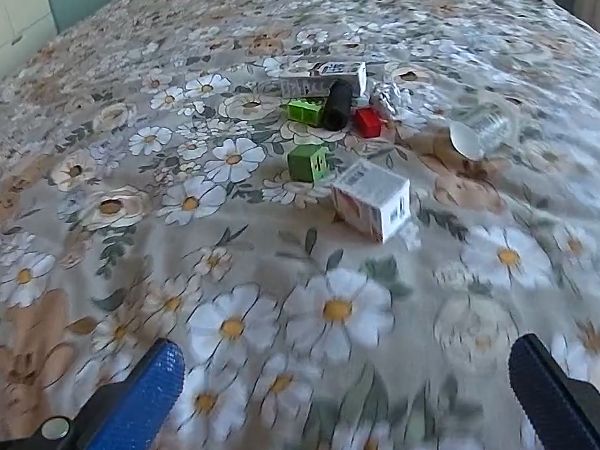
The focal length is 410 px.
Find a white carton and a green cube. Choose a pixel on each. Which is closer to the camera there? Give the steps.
White carton: at (371, 208), depth ≈ 33.1 cm
Green cube: at (308, 164), depth ≈ 41.1 cm
Comparison: 33.1 < 41.1
Closer: white carton
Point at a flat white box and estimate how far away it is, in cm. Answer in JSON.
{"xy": [328, 75], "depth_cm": 53.7}
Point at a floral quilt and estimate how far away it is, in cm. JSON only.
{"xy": [226, 319], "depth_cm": 30.0}
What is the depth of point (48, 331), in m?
0.28
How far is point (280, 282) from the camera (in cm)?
32.2
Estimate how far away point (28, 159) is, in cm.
49.5
